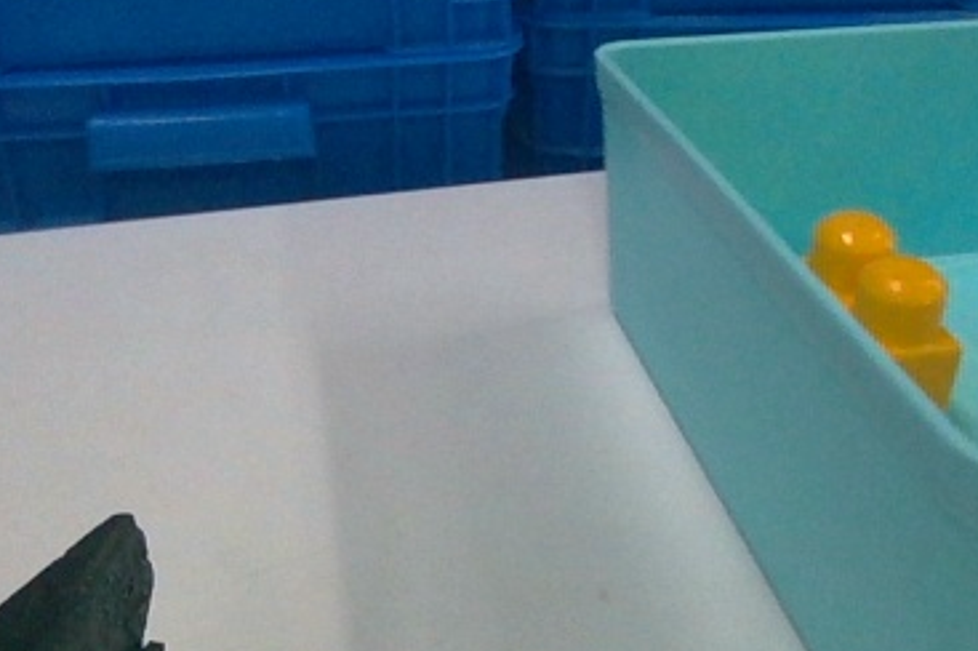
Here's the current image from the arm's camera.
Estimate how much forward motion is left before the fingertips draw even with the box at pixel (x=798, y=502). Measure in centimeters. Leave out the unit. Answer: 12.6
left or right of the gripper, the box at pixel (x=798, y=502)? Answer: right
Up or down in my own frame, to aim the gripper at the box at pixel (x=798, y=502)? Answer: down
